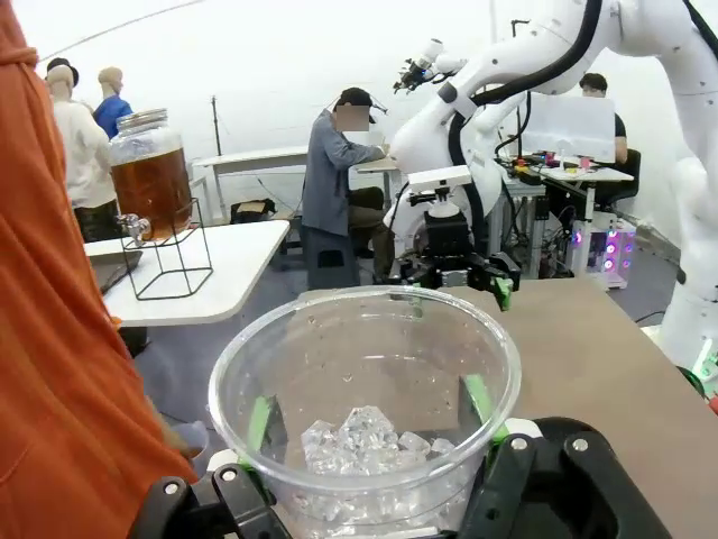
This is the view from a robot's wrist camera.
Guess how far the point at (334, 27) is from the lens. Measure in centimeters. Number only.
330.5
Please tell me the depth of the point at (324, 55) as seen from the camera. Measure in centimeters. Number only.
343.1
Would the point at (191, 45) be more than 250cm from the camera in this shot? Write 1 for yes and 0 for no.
1
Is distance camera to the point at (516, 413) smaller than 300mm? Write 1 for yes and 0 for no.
0
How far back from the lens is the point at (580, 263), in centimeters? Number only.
240.1
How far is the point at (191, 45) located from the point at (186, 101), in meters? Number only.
0.592
